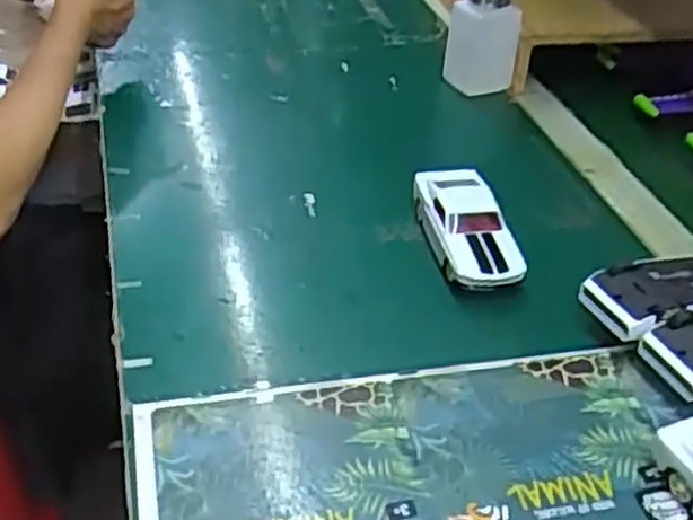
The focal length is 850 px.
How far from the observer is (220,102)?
948 mm

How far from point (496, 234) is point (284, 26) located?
0.523 metres

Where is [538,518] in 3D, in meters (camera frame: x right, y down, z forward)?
(0.101, 0.136, 0.446)

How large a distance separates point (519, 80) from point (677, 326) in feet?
1.254

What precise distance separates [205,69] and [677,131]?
47.2cm

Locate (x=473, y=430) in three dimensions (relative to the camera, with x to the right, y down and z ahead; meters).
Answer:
(0.074, 0.099, 0.494)

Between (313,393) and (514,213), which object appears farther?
(514,213)

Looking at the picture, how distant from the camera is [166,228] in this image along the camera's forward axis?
0.654m

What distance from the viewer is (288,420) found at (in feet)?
1.627

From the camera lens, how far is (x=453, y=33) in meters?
0.819

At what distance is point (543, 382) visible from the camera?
1.735 ft

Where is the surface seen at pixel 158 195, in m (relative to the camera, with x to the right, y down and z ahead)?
(-0.151, -0.051, 0.677)

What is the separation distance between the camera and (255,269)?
0.628 m

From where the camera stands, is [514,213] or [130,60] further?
[130,60]

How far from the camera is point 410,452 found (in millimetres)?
480

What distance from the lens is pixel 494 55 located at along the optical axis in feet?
2.680

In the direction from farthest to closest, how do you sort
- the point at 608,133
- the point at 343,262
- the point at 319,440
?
the point at 608,133 → the point at 343,262 → the point at 319,440

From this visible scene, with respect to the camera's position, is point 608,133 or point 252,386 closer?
point 252,386

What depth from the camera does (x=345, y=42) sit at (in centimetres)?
99.5

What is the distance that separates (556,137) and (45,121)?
452mm

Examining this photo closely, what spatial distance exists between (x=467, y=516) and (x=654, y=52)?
1.887 feet

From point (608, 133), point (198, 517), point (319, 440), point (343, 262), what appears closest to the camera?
point (198, 517)

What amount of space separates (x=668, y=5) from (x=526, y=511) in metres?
0.707
